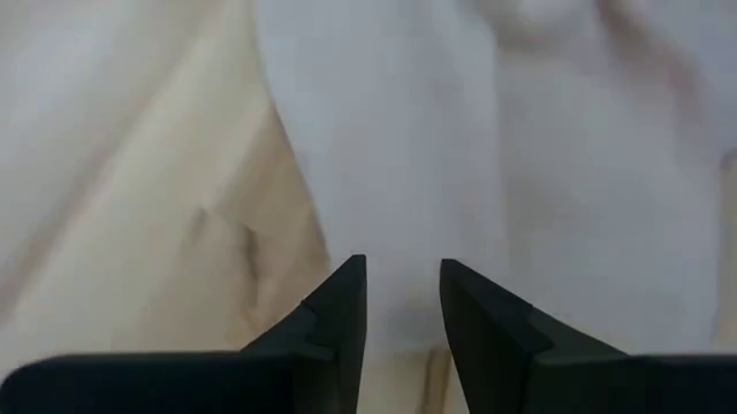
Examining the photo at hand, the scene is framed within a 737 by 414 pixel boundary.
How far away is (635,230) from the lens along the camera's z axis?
0.152 metres

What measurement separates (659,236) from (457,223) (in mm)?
83

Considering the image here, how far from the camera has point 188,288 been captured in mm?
143

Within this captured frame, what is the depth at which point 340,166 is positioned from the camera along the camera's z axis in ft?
0.522

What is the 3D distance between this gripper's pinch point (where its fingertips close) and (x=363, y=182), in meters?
0.058

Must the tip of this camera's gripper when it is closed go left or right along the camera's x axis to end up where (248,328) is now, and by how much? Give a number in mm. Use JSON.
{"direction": "left", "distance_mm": 56}

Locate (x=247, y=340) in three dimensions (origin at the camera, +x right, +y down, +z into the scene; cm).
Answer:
(-4.6, 5.0, 13.8)

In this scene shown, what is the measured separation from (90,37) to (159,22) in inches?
1.27

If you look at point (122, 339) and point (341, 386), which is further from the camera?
point (122, 339)

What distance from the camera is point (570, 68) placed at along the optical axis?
0.570 feet

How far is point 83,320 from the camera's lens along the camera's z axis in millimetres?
139

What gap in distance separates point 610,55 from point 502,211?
0.098m

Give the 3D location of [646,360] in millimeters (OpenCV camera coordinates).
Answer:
(29, 16, 38)

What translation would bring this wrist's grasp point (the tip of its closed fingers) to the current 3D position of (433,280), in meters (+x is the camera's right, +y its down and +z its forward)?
(0.015, 0.010, 0.037)

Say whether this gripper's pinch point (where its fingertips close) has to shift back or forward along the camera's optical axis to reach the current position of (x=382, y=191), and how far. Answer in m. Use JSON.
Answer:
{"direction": "forward", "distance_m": 0.047}

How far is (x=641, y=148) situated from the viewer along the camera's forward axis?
163mm

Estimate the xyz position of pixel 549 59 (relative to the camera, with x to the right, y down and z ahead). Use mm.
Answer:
(86, -70, 175)

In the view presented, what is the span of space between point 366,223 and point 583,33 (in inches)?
5.56

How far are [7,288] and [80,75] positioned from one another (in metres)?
0.096

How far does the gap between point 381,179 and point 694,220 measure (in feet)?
0.433

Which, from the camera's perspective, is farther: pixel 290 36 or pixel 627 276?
pixel 290 36

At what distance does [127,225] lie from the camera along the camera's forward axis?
150mm

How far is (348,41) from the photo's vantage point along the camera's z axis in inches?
7.00

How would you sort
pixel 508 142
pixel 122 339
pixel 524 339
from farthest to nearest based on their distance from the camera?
pixel 508 142, pixel 122 339, pixel 524 339

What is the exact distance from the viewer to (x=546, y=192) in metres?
0.156

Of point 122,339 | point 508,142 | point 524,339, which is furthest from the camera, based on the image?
point 508,142

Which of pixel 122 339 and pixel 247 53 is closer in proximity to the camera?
pixel 122 339
